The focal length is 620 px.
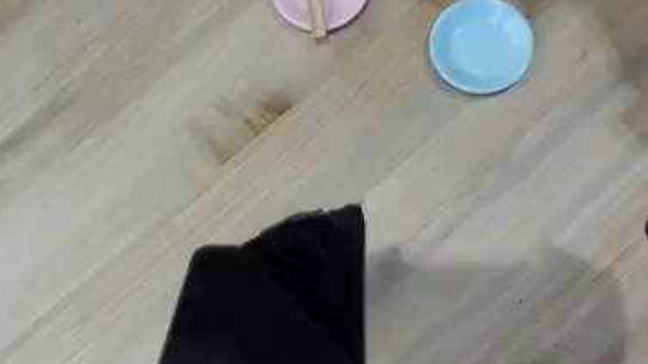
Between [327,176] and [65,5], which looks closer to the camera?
[327,176]

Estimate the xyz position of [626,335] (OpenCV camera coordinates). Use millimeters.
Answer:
(213, 108, 426)

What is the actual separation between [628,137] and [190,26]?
1.163ft

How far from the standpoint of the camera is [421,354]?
17.46 inches

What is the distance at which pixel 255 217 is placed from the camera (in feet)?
1.571

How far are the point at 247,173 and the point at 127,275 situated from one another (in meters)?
0.118

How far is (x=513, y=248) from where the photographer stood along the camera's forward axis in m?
0.448

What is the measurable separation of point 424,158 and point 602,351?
0.612 ft

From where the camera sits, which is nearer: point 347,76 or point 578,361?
point 578,361

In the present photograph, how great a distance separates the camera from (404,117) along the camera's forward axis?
47.7 centimetres

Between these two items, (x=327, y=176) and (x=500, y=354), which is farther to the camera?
(x=327, y=176)

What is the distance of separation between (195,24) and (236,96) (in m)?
0.072

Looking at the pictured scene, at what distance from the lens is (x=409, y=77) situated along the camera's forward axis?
1.583 ft

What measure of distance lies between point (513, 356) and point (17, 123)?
426mm

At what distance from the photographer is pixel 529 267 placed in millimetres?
444

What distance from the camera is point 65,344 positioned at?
0.480 metres

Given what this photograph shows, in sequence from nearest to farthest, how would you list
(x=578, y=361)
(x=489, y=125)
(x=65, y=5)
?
1. (x=578, y=361)
2. (x=489, y=125)
3. (x=65, y=5)

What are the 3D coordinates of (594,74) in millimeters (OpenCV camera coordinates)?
(207, -83, 463)

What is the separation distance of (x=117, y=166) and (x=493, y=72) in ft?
0.991

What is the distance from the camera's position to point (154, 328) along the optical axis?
473 mm

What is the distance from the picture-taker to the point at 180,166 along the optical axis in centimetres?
49.4

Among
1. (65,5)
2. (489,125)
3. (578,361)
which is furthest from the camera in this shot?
(65,5)

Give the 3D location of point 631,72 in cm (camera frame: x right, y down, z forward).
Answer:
(23.5, -8.4, 46.0)
